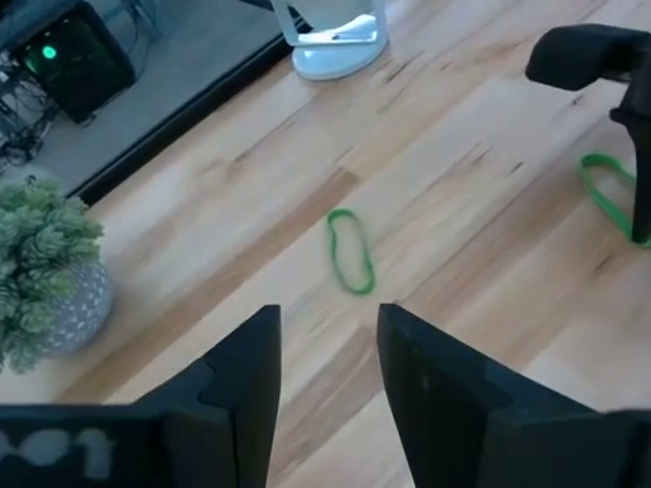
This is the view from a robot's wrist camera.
Seen from the camera, pixel (137,298) lies at a depth of 356 millimetres.
Comparing pixel (183,190) with pixel (57,53), the object at greater depth is pixel (57,53).
The actual distance between pixel (414,199) and pixel (403,26) is close to 241 millimetres.
Looking through the camera, pixel (403,26) is about 471 millimetres away.
The distance between the lens and pixel (414,199) is 332 millimetres.
distance from pixel (57,53) to pixel (183,190) is roughly 2569 millimetres
Measured from the camera, pixel (431,107) is 384 millimetres away.
